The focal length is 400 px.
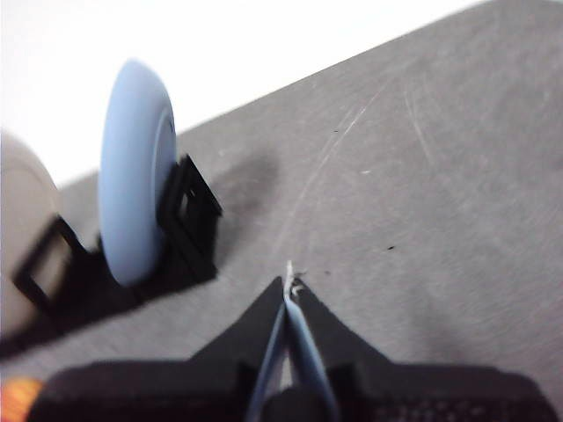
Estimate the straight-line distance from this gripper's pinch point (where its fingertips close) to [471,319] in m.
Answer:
0.15

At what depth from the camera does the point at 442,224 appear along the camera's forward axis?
30.4 cm

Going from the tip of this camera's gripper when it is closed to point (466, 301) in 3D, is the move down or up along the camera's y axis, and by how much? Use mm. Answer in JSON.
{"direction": "down", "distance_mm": 31}

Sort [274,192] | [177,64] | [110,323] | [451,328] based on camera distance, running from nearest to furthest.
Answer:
[451,328], [110,323], [274,192], [177,64]

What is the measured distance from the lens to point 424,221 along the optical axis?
0.32 meters

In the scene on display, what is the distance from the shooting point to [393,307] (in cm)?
26.3

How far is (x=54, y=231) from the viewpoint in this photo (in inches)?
17.06

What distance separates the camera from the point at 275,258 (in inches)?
13.94

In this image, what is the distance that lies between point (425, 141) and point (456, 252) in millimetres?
164

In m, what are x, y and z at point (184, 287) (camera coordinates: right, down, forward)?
(-0.097, 0.072, 0.370)

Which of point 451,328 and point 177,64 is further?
point 177,64

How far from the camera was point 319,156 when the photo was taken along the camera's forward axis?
1.560 feet

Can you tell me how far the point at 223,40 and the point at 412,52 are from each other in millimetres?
326

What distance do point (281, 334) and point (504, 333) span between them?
0.17 m

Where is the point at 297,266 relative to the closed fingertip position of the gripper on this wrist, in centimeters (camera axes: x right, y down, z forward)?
(0.8, 2.2, 20.0)

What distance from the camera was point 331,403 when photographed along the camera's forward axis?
7.1cm

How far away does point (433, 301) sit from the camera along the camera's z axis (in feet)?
0.84

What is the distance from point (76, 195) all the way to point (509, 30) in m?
0.74

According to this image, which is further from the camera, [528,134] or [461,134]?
[461,134]

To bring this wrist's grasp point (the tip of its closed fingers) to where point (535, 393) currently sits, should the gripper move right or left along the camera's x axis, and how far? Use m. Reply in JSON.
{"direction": "right", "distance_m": 0.034}

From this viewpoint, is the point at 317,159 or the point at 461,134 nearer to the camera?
the point at 461,134

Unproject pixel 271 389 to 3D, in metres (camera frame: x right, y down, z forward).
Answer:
(-0.004, 0.045, 0.098)

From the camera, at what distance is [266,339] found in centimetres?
8.8

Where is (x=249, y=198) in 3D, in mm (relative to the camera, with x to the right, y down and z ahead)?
(-46, -13, 465)

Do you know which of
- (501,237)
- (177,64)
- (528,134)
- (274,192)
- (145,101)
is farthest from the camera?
(177,64)

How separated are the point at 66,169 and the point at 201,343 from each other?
65.5 cm

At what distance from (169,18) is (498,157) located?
1.911ft
